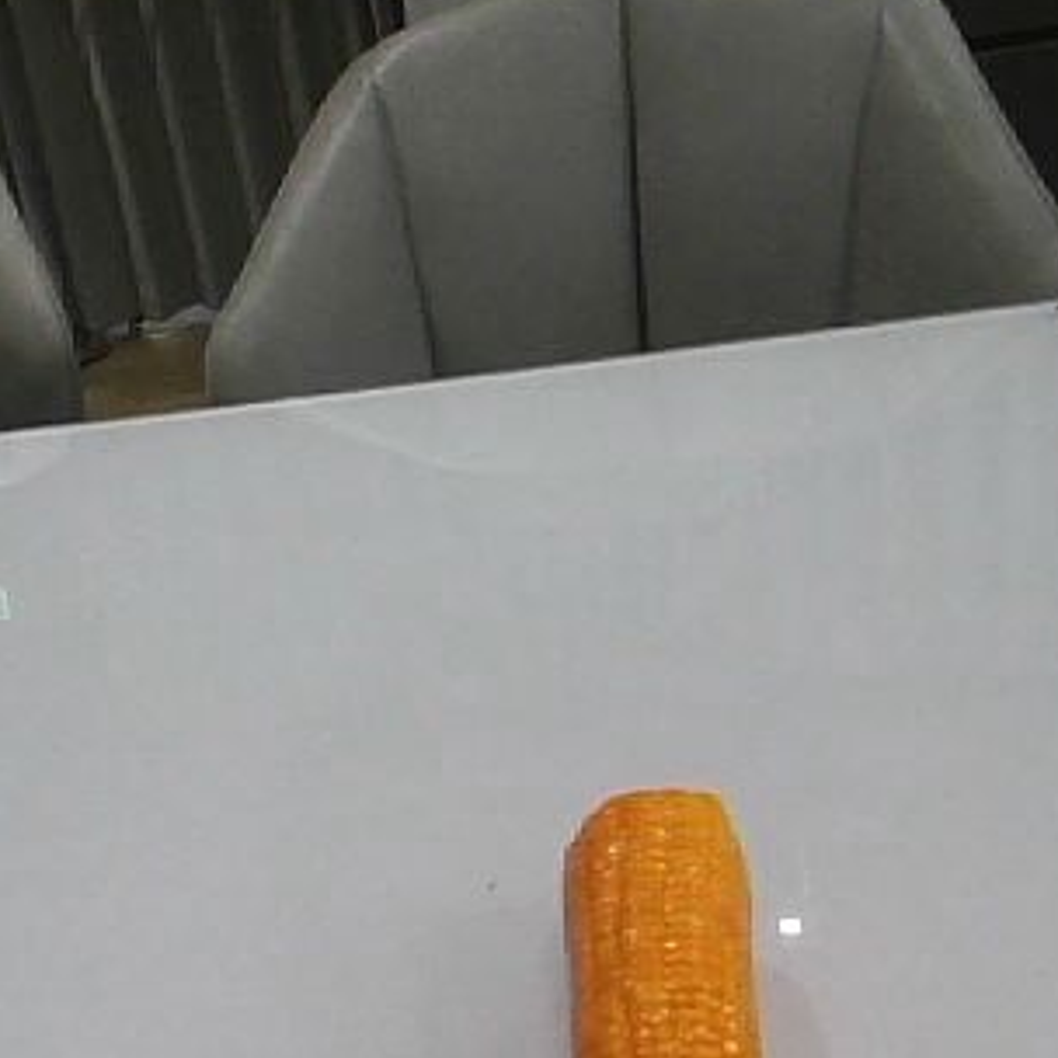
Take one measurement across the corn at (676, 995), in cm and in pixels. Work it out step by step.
Actual size ≈ 4.0 cm
Edge pixels: (571, 1005), (761, 987)
Size in pixels = sqrt((761 - 571)^2 + (1005 - 987)^2) = 191 px
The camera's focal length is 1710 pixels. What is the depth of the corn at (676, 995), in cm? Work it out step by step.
Depth = focal length * actual size / size in pixels = 1710 * 4.0 / 191 = 35.8 cm
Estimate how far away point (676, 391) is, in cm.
80.8
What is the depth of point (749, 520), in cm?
65.5
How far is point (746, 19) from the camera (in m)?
0.977
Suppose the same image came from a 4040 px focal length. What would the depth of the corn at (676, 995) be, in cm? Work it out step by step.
Depth = focal length * actual size / size in pixels = 4040 * 4.0 / 191 = 84.6 cm
